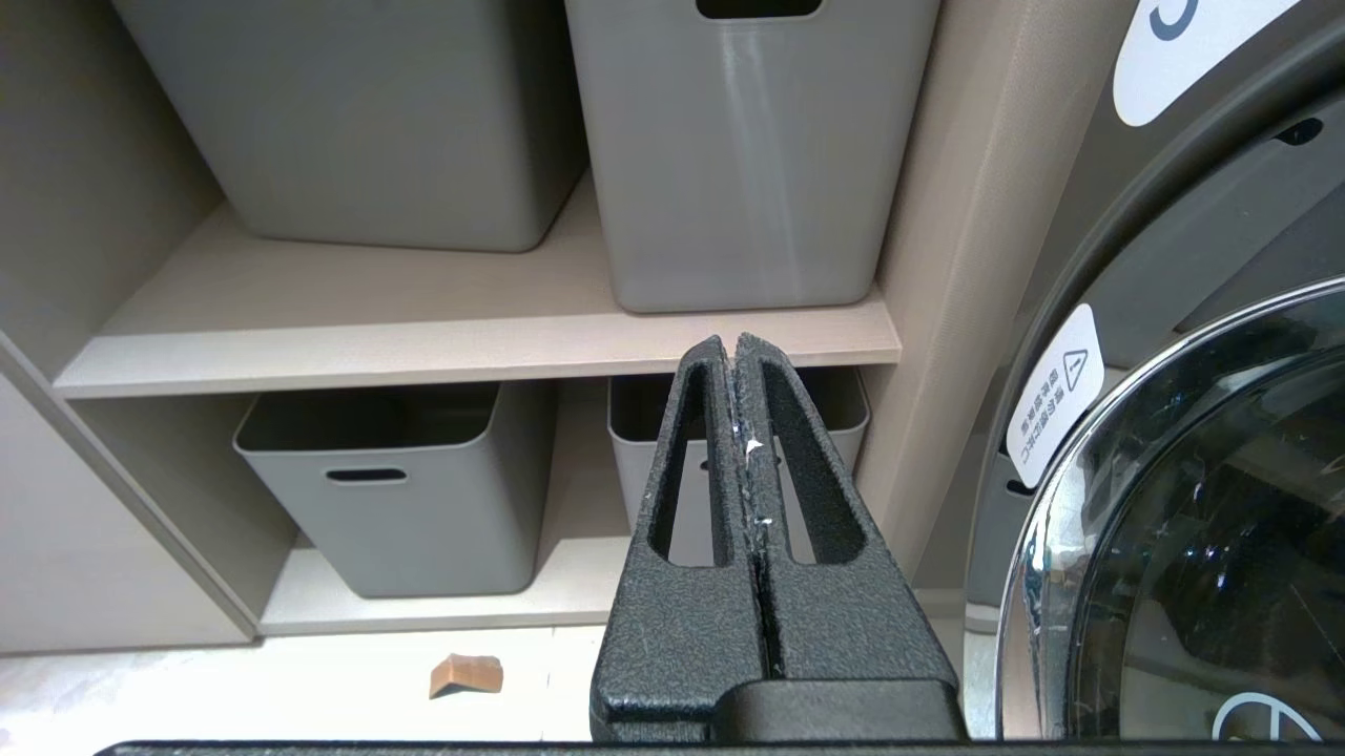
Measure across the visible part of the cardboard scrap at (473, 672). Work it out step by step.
Real size ≈ 8.4 cm
Edge pixels: (430, 677), (501, 670)
Size in pixels = √((501 - 430)² + (677 - 670)²) = 71 px
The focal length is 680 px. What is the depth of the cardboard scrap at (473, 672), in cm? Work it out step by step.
Depth = focal length · real size / size in pixels = 680 · 8.4 / 71 = 80.5 cm
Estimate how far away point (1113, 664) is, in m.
0.322
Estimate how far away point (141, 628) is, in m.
0.802
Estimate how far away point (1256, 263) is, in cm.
21.9
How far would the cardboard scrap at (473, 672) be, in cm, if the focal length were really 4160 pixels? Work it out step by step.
Depth = focal length · real size / size in pixels = 4160 · 8.4 / 71 = 492.2 cm
